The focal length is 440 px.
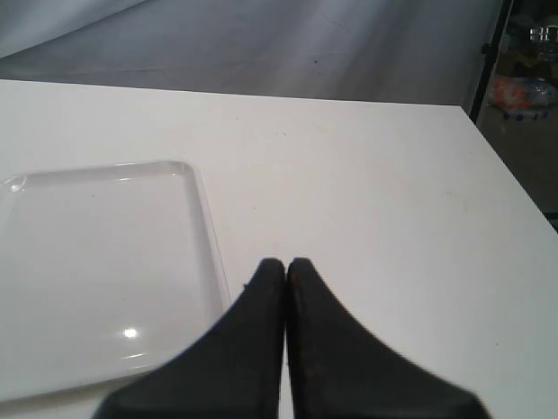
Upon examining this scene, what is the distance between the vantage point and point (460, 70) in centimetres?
121.7

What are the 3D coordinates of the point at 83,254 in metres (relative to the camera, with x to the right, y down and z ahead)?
(-0.165, 0.038, 0.378)

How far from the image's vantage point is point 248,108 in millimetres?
642

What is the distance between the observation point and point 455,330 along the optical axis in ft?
1.138

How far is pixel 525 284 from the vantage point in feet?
1.287

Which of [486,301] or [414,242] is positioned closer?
[486,301]

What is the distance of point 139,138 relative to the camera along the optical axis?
0.545m

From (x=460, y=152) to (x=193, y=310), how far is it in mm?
410

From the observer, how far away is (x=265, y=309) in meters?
0.089

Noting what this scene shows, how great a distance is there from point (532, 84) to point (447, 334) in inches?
118.53

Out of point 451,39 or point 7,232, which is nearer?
point 7,232

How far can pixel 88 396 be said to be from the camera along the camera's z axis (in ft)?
0.935

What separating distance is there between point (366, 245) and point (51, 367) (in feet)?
0.884

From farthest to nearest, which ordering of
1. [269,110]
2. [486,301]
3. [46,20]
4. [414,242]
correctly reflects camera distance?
[46,20] → [269,110] → [414,242] → [486,301]

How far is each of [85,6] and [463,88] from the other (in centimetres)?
102.4

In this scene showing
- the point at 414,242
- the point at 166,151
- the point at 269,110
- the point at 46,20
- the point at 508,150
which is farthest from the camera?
the point at 508,150

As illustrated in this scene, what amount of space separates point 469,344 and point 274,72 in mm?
998

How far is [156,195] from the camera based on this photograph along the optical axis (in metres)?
0.450

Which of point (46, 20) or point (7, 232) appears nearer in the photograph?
point (7, 232)

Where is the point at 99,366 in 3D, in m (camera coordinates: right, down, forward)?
(-0.119, 0.103, 0.300)

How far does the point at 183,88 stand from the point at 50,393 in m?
1.037

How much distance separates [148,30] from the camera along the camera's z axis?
1.125 meters

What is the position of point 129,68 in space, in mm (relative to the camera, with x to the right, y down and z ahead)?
(-400, -375, 1175)
